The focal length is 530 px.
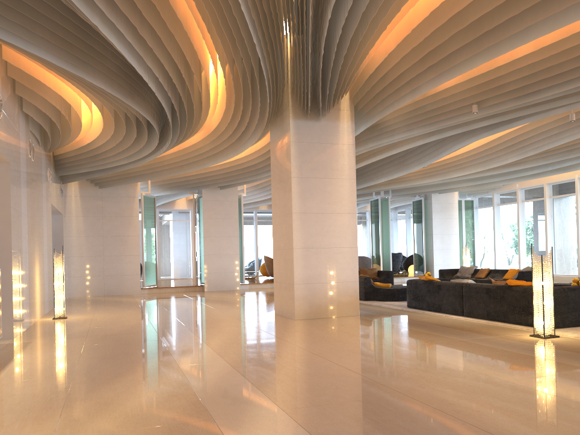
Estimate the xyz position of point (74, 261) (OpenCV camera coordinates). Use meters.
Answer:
(-6.94, 1.42, 17.34)

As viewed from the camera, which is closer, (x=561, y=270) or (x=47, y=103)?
(x=47, y=103)

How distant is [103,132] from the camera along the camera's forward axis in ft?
41.2

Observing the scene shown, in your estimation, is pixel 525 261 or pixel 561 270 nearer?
pixel 561 270

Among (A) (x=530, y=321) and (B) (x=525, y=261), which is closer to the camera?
(A) (x=530, y=321)

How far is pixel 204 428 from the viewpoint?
3405 mm

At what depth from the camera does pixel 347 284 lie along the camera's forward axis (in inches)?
377

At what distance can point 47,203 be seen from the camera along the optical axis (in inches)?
503

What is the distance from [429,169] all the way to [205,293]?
27.2 feet

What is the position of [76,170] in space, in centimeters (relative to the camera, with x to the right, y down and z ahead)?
(-571, -124, 1459)

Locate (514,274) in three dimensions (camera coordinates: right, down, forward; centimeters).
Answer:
(616, 157, 1441)

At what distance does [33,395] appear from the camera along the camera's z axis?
444 centimetres

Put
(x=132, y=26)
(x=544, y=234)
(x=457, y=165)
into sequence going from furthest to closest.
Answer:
(x=544, y=234) → (x=457, y=165) → (x=132, y=26)

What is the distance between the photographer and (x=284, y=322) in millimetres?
8895

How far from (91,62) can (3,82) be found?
62.2 inches

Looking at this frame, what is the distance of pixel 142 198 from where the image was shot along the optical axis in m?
18.2

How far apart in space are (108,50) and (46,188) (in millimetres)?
6221

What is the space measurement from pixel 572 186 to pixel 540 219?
1.80 meters

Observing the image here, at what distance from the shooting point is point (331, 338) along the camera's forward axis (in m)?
7.04

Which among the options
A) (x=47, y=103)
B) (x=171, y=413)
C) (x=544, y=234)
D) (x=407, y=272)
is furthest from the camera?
(x=407, y=272)

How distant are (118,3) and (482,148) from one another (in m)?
11.2

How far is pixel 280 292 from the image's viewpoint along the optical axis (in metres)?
10.0

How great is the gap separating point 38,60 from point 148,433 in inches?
233
